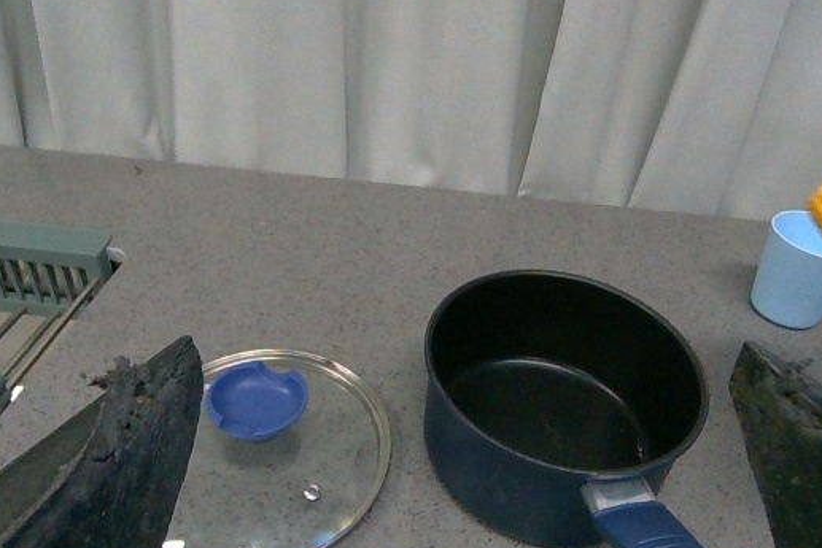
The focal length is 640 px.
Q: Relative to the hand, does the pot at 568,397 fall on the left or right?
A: Right
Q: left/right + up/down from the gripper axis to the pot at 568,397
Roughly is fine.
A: 4 inches right and 10 inches down
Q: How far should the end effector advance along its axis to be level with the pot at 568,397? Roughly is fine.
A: 10 inches
